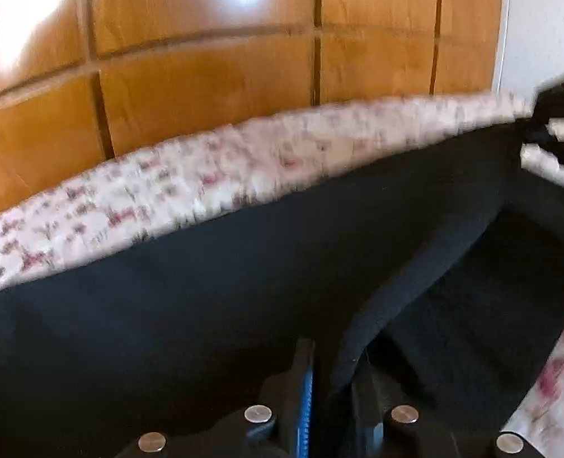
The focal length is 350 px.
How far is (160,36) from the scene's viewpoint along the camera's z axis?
0.42m

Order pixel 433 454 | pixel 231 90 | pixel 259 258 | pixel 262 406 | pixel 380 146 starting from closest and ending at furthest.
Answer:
pixel 433 454
pixel 262 406
pixel 259 258
pixel 380 146
pixel 231 90

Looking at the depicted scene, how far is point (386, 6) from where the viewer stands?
587mm

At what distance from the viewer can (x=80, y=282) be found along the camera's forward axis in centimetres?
20.5

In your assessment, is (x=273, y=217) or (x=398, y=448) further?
(x=273, y=217)

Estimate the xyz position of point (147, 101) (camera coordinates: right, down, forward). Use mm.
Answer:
(-205, -190, 462)

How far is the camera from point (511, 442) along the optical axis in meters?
0.05

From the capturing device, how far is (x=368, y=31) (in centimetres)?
60.2

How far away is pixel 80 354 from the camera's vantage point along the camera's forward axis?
0.16 m

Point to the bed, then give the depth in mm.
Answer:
(142, 194), 336 mm

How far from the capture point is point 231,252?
8.56 inches

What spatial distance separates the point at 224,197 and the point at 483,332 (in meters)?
0.24

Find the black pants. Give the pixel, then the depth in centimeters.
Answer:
(170, 312), 18.3 centimeters

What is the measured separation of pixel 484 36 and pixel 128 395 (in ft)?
3.74

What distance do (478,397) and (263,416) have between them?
0.11m

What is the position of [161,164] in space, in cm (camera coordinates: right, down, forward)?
(-14.9, -8.0, 39.9)

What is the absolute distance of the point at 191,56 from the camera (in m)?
0.47

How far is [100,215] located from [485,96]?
0.93 metres

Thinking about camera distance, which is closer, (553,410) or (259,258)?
(553,410)
